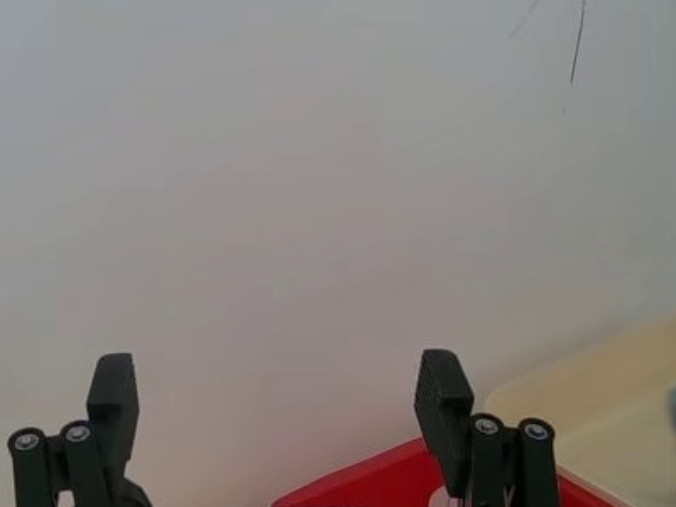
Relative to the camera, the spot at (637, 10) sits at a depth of 592 mm.
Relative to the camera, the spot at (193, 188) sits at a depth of 413 mm.
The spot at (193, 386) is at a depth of 442 mm.
